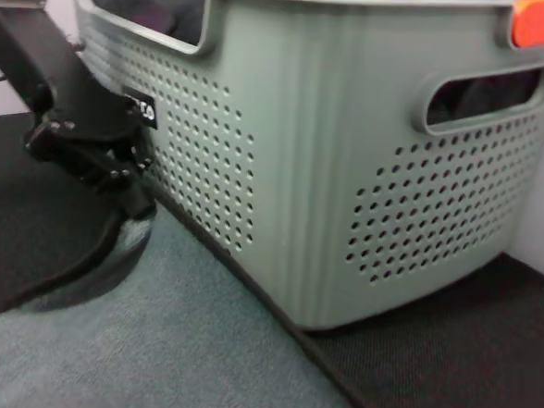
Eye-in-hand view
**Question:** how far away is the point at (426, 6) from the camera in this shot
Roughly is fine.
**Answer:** Approximately 25 centimeters.

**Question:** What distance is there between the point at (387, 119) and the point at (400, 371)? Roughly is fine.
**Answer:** Approximately 14 centimeters.

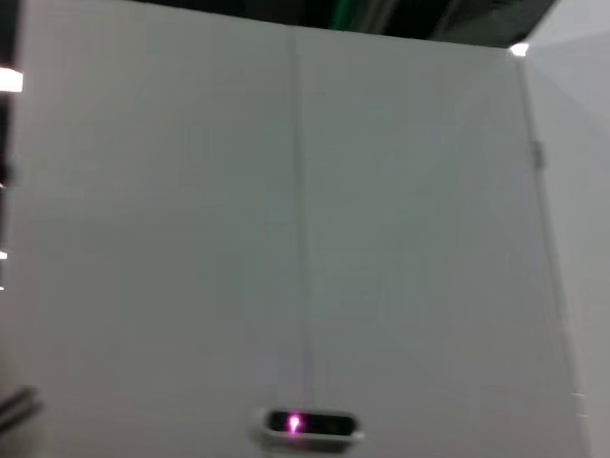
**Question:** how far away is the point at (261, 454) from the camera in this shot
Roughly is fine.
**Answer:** Approximately 77 centimeters.

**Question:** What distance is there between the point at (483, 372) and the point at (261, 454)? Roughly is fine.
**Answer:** Approximately 33 centimeters.

